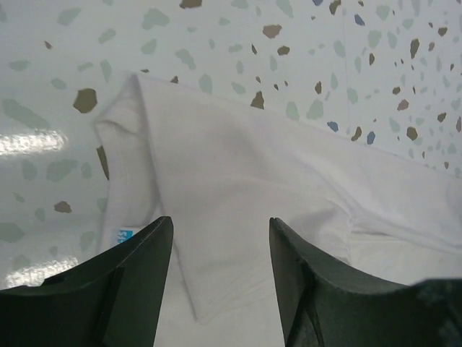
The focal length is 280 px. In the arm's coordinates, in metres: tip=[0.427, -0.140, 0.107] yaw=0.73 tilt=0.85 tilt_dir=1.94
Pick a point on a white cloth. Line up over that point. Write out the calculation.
White cloth: pixel (236, 165)
Where the gripper would land: (181, 198)
Offset right in the picture ≈ 0.049 m
Offset up in the picture ≈ 0.027 m
Picture right, in the arm's axes = (cos(yaw), sin(yaw)) = (cos(0.73), sin(0.73)) = (0.745, 0.667)
Picture up, in the arm's axes = (-sin(yaw), cos(yaw)) = (-0.667, 0.745)
Move = offset right × picture right + offset up × picture up = 0.049 × (0.745, 0.667) + 0.027 × (-0.667, 0.745) = (0.018, 0.053) m
Target = tip + move = (0.427, -0.140) + (0.018, 0.053) = (0.445, -0.087) m
Length of the move = √(0.018² + 0.053²) = 0.056 m
Lined up before the move (within 0.02 m)? 0.056 ≥ 0.02, so no
